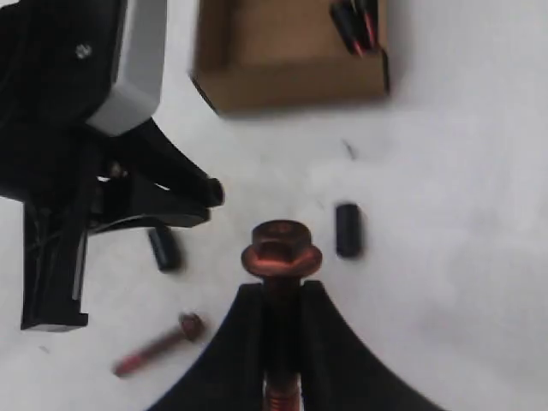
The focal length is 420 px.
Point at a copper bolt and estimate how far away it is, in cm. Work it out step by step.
Pixel: (189, 330)
Endpoints: (123, 376), (199, 318)
Size in pixels = √((199 - 123)² + (376 - 318)²) = 96 px
True size ≈ 5.8 cm
Depth = focal length × true size / size in pixels = 420 × 5.8 / 96 = 25.4 cm
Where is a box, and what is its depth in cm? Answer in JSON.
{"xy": [269, 53], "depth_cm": 30.7}
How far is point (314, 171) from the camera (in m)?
0.272
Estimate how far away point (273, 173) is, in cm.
27.6
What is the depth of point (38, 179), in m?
0.143
